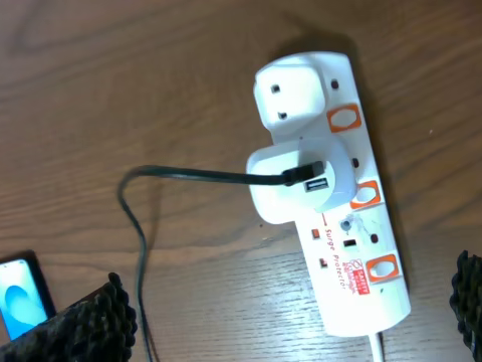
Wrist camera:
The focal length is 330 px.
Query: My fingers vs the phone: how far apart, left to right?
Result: 29.5 cm left
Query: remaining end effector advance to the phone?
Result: approximately 20.7 cm
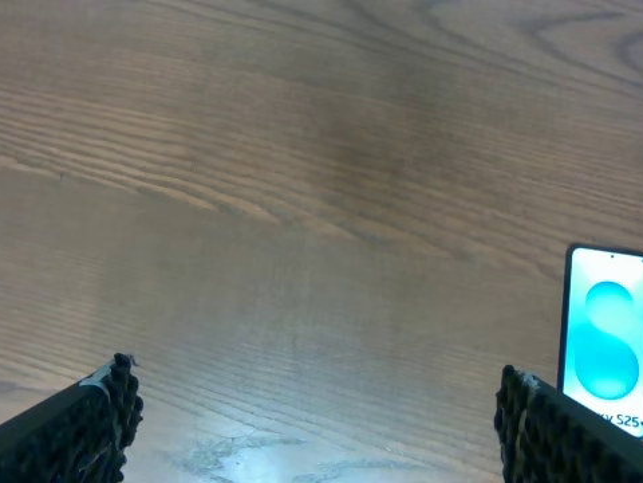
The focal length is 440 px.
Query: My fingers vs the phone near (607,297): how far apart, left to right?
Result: 25.3 cm right
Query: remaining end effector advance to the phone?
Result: approximately 25.1 cm
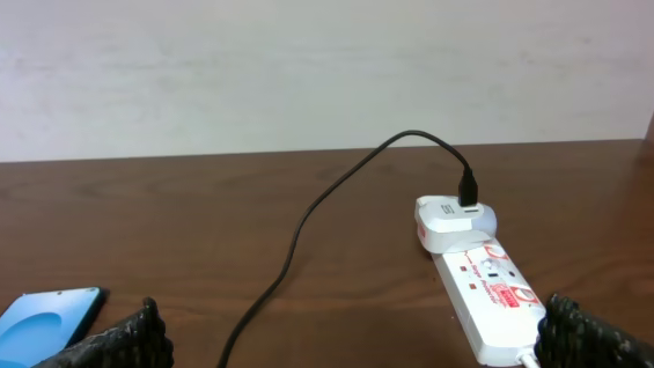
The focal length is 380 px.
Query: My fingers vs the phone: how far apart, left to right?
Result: 24.9 cm left
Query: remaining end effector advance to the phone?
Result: approximately 16.5 cm
